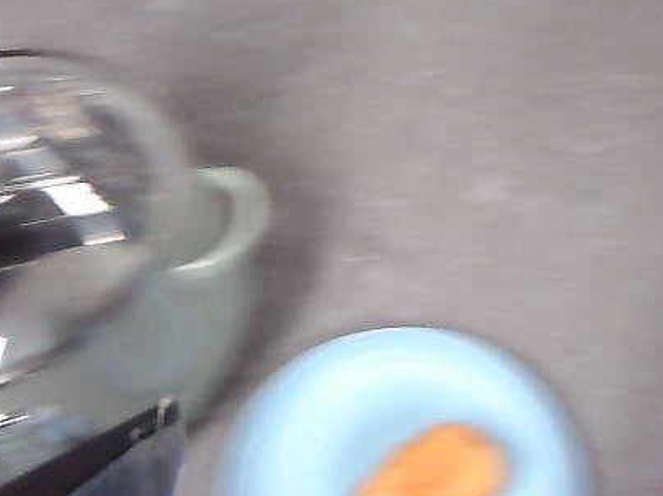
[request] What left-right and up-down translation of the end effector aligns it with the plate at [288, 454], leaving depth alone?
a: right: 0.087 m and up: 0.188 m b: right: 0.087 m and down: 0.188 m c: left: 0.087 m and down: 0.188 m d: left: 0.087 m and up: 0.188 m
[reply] c
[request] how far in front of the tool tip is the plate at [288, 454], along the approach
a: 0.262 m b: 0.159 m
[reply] a
